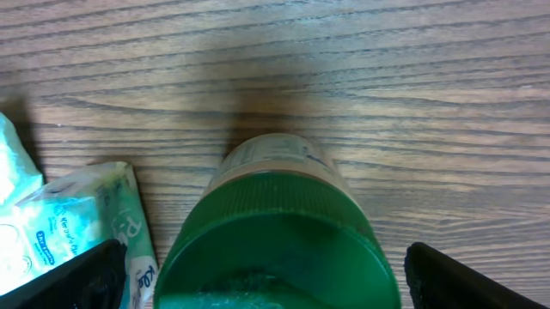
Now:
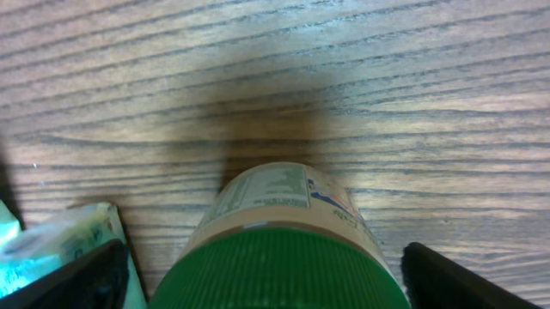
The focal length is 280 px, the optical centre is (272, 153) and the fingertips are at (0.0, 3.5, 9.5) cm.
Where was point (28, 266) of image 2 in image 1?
[72, 203]
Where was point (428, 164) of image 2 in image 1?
[401, 143]
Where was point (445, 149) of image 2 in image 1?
[416, 132]
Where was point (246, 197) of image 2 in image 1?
[255, 155]
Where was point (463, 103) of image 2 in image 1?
[433, 94]
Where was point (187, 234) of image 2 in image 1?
[194, 193]
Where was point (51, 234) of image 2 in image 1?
[84, 181]
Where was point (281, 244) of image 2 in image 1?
[287, 181]
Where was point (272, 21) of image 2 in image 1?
[280, 12]
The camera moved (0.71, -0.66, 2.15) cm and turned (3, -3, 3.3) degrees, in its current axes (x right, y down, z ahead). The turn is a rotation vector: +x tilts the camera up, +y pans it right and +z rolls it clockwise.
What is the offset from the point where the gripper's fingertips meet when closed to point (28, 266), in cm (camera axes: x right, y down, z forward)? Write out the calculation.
Same point in image 1: (72, 203)
Lens distortion: small
Corrected for the turn = (72, 203) rotated by (-3, 3, -3.3) degrees = (95, 227)
Shift in x = 95 - 28 = 67 px
Pixels from centre = 95 - 272 = -177 px
Depth = (focal length * move right - pixels from centre * move ahead) / shift = (280 * 0.71 - (-177) * 2.15) / 67 = (198.8 - (-380.55)) / 67 = 579.35 / 67 = 8.6 cm
Right of the camera = (x - centre x) * depth / focal length = (28 - 272) * 8.6 / 280 = -7.5 cm
Down from the camera = (y - centre y) * depth / focal length = (266 - 153) * 8.6 / 280 = 3.5 cm
Offset = (right, down, depth) - fingertips = (-7.5, 3.5, 8.6) - (0.0, 3.5, 9.5) = (-7.5, 0.0, -0.9) cm
Would closing now pinch that exact spot? no
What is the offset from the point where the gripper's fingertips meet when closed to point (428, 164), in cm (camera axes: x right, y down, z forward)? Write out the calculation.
Same point in image 1: (401, 143)
Lens distortion: small
Corrected for the turn = (401, 143) rotated by (-3, 3, -3.3) degrees = (419, 150)
Shift in y = 150 - 164 = -14 px
Pixels from centre = 150 - 153 = -3 px
Depth = (focal length * move down - pixels from centre * move ahead) / shift = (280 * (-0.66) - (-3) * 2.15) / (-14) = (-184.8 - (-6.45)) / (-14) = -178.35 / (-14) = 12.7 cm
Right of the camera = (x - centre x) * depth / focal length = (428 - 272) * 12.7 / 280 = 7.1 cm
Down from the camera = (y - centre y) * depth / focal length = (164 - 153) * 12.7 / 280 = 0.5 cm
Offset = (right, down, depth) - fingertips = (7.1, 0.5, 12.7) - (0.0, 3.5, 9.5) = (7.1, -3.0, 3.2) cm
Would closing now pinch that exact spot? no
